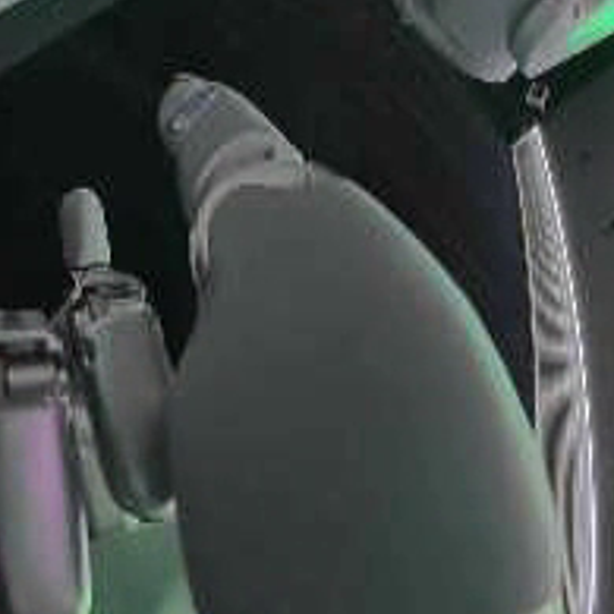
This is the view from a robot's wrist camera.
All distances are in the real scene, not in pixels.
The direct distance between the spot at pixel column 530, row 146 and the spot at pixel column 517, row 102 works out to 26 centimetres.
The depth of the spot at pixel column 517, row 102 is 263 centimetres.
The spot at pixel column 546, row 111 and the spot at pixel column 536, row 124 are 10 centimetres apart.
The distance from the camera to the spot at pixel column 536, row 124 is 263 centimetres.
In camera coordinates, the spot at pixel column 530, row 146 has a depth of 259 centimetres.
